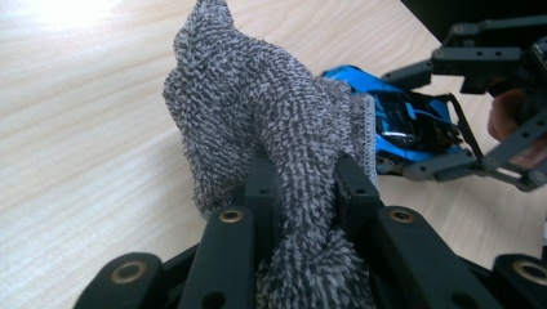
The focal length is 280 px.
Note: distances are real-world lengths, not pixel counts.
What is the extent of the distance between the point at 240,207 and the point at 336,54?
10.53 inches

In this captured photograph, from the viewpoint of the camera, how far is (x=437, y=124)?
7.52 inches

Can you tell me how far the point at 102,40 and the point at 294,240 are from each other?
20.3cm

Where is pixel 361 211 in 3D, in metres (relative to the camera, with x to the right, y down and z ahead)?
(0.023, 0.015, 0.073)

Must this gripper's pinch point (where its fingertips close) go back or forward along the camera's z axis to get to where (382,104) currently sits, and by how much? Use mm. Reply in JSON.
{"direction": "forward", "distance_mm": 69}

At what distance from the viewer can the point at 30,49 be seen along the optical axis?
17.3cm

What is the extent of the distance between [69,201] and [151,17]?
152mm

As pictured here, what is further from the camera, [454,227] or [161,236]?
[454,227]

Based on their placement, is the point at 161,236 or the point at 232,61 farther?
the point at 161,236

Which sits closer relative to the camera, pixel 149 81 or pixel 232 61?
pixel 232 61

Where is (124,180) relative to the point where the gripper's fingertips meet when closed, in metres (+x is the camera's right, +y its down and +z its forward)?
(-0.097, 0.008, 0.050)

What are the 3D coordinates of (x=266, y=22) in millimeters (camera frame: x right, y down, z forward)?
(-7, -130, 273)

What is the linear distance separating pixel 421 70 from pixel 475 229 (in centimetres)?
18.0

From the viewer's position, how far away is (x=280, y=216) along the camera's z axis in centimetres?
7.8

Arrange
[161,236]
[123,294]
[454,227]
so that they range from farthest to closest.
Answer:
[454,227], [161,236], [123,294]

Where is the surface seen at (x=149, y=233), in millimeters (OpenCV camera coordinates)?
(-71, 45, 158)

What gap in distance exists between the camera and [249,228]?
64 millimetres

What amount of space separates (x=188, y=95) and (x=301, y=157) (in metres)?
0.054

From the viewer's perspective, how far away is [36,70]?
0.555 ft

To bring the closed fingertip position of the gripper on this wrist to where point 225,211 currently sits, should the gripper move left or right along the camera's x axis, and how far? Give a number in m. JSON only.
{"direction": "left", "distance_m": 0.022}

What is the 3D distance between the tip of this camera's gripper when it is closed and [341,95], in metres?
0.042

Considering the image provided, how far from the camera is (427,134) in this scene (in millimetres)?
184

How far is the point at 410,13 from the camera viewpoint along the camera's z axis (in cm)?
41.8

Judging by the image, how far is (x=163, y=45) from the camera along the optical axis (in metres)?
0.213

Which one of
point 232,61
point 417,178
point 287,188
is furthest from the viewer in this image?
point 417,178

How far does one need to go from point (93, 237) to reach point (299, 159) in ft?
0.420

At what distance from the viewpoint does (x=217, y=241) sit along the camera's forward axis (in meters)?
0.060
